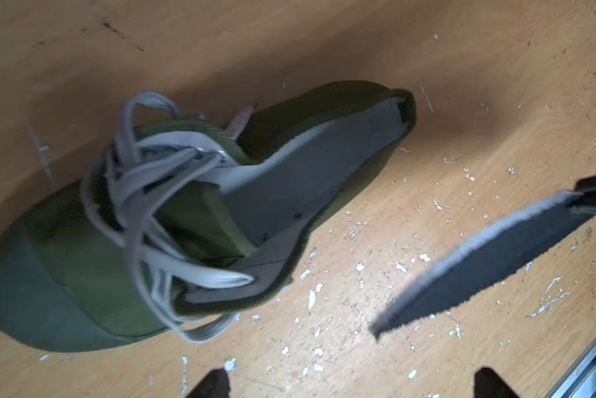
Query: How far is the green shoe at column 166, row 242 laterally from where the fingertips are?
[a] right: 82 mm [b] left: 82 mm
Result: b
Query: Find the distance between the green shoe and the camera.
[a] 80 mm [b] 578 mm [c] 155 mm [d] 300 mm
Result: c
